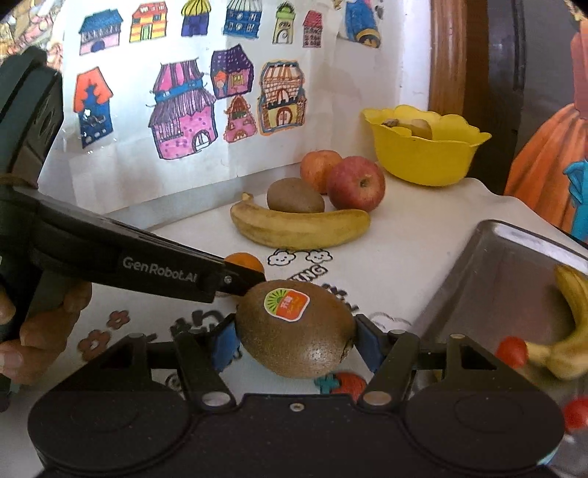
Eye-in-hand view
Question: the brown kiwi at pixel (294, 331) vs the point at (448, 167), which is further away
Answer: The point at (448, 167)

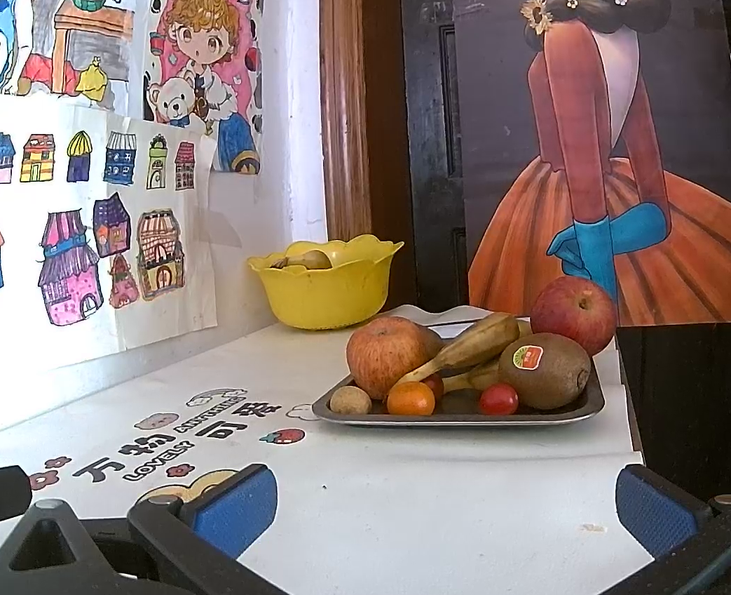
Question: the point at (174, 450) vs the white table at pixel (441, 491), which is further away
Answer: The point at (174, 450)

